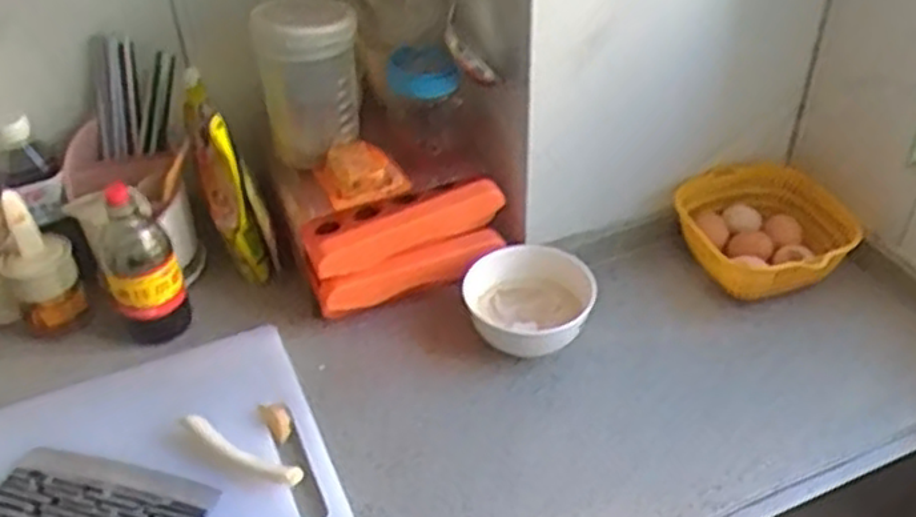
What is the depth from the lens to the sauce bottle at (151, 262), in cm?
86.4
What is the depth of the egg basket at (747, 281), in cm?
92.8
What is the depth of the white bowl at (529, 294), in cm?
86.5
